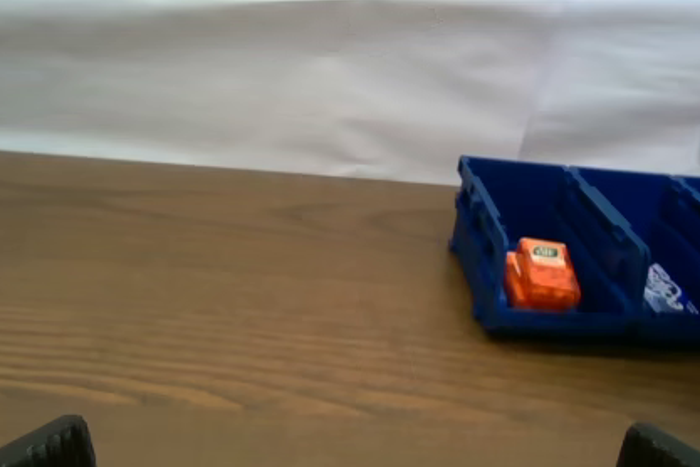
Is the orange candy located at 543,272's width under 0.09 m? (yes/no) yes
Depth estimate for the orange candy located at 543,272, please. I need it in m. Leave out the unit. 0.393
